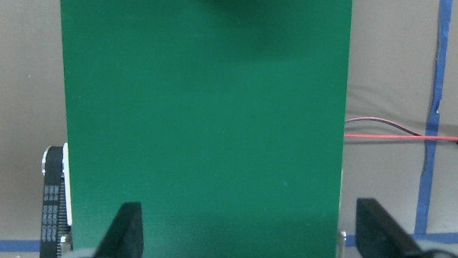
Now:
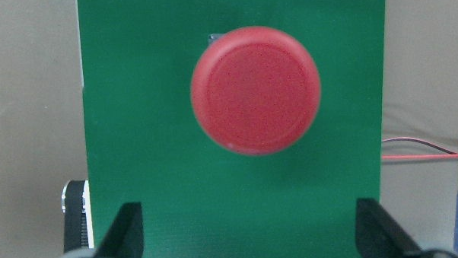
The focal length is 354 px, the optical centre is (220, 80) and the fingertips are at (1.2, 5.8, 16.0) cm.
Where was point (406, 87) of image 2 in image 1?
[376, 70]
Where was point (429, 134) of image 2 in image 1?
[396, 116]
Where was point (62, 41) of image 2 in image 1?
[46, 11]
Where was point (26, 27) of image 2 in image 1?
out of view
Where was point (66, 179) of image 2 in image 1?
[47, 145]
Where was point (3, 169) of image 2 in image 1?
out of view
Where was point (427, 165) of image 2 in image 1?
[394, 146]
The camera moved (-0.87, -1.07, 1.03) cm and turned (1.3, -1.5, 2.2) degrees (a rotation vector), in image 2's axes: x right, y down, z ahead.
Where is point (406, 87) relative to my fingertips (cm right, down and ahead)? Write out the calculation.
In image 1: (376, 70)
Lens distortion: small
With the camera's turn undone = (376, 70) rotated by (-1.3, 1.5, -2.2) degrees = (387, 72)
Disparity in x = 387 − 406 = -19 px
Pixels from centre = 387 − 220 = 167 px
Depth = (focal length × move right − pixels from centre × move ahead) ÷ disparity = (354 × (-0.87) − 167 × 1.03) ÷ (-19) = (-307.98 − 172.01) ÷ (-19) = -479.99 ÷ (-19) = 25.3 cm
Right of the camera = (x − centre x) × depth ÷ focal length = (406 − 220) × 25.3 ÷ 354 = 13.3 cm
Down from the camera = (y − centre y) × depth ÷ focal length = (87 − 80) × 25.3 ÷ 354 = 0.5 cm
From the fingertips = (right, down, depth) − fingertips = (13.3, 0.5, 25.3) − (1.2, 5.8, 16.0) = (12.1, -5.3, 9.3) cm
If I closed now, would that point be between the fingertips? no
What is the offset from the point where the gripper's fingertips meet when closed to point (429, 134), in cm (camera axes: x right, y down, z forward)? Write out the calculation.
In image 1: (396, 116)
Lens distortion: small
With the camera's turn undone = (396, 116) rotated by (-1.3, 1.5, -2.2) degrees = (410, 118)
Disparity in x = 410 − 429 = -19 px
Pixels from centre = 410 − 220 = 190 px
Depth = (focal length × move right − pixels from centre × move ahead) ÷ disparity = (354 × (-0.87) − 190 × 1.03) ÷ (-19) = (-307.98 − 195.7) ÷ (-19) = -503.68 ÷ (-19) = 26.5 cm
Right of the camera = (x − centre x) × depth ÷ focal length = (429 − 220) × 26.5 ÷ 354 = 15.6 cm
Down from the camera = (y − centre y) × depth ÷ focal length = (134 − 80) × 26.5 ÷ 354 = 4.0 cm
From the fingertips = (right, down, depth) − fingertips = (15.6, 4.0, 26.5) − (1.2, 5.8, 16.0) = (14.4, -1.8, 10.5) cm
If I closed now, would that point be between the fingertips? no
